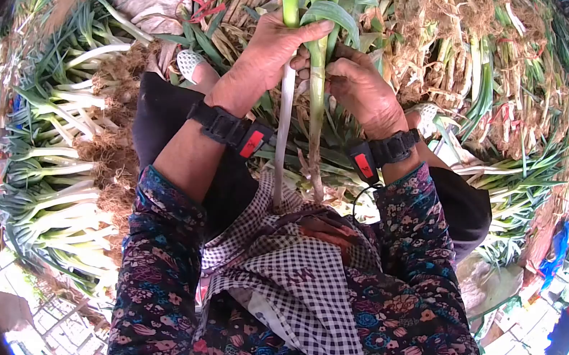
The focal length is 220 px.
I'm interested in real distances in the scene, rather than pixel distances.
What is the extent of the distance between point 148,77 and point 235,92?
16.6 centimetres

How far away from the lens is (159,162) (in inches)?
9.46

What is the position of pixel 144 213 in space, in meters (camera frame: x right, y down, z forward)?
(-0.173, 0.046, 0.231)

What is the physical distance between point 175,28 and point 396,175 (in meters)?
0.82

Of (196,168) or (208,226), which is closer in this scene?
(196,168)

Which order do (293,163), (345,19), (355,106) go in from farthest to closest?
1. (293,163)
2. (355,106)
3. (345,19)

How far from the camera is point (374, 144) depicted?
0.29 metres

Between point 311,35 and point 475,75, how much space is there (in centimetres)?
76.7

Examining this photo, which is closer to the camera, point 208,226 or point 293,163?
point 208,226

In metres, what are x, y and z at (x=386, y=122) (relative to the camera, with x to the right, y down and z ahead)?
(0.134, -0.072, 0.263)

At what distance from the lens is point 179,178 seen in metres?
0.24

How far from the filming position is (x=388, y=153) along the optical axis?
27.5 centimetres

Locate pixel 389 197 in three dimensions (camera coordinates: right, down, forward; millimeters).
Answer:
(154, 31, 299)

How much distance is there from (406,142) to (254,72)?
21.3 cm

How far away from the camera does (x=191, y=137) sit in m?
0.23

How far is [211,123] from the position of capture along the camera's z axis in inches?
9.03

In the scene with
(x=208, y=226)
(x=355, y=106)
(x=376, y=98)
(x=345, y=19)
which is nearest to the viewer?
(x=345, y=19)

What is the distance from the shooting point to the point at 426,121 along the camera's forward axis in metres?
0.66

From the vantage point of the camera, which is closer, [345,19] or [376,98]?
[345,19]

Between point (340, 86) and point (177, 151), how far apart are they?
237mm

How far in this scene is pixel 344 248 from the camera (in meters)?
0.33

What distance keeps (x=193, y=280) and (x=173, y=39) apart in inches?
29.57

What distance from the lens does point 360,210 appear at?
28.44 inches
